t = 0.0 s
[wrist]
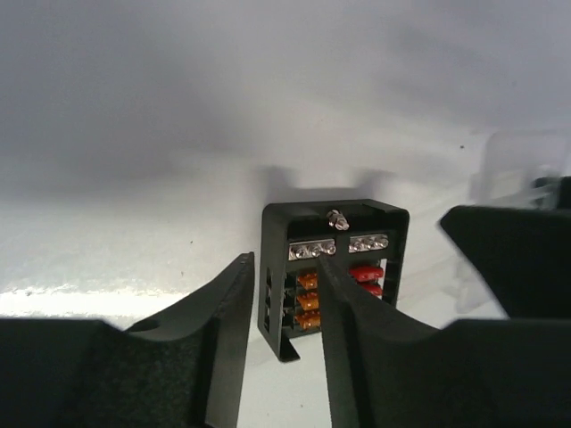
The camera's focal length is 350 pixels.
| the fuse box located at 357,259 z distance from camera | 0.205 m |
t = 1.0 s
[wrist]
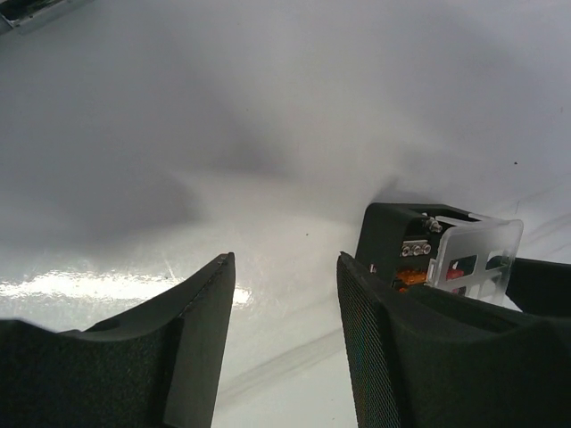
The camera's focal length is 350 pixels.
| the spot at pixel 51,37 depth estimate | 0.114 m |
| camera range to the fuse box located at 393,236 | 0.195 m |
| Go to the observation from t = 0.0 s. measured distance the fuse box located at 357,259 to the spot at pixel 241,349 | 0.105 m |
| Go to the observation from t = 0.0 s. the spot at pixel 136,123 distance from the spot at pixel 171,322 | 0.122 m |
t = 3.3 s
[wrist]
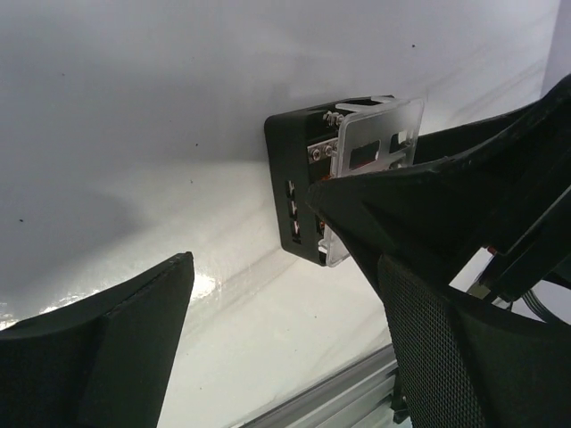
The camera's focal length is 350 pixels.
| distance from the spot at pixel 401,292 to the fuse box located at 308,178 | 0.080 m |
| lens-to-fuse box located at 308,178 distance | 0.181 m |
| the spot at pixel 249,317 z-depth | 0.217 m |
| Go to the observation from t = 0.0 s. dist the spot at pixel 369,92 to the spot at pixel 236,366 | 0.178 m |
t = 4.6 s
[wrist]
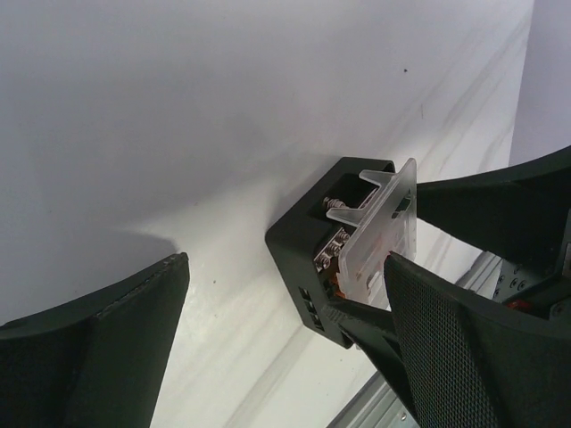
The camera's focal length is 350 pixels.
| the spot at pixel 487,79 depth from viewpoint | 0.411 m |
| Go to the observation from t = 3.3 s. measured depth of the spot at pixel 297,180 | 0.188 m |
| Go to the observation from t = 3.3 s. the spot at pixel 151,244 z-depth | 0.165 m |
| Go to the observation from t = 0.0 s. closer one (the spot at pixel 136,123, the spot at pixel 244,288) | the spot at pixel 244,288 |
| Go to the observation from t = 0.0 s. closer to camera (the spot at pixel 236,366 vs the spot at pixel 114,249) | the spot at pixel 236,366 |
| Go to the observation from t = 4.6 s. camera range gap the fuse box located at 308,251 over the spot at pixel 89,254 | 0.045 m |
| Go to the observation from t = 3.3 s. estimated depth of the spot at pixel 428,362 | 0.098 m |
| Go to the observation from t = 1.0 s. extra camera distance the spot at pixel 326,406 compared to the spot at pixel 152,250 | 0.104 m |
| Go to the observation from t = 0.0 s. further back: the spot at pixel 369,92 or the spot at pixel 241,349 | the spot at pixel 369,92 |
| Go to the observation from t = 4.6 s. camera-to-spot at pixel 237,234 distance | 0.171 m |
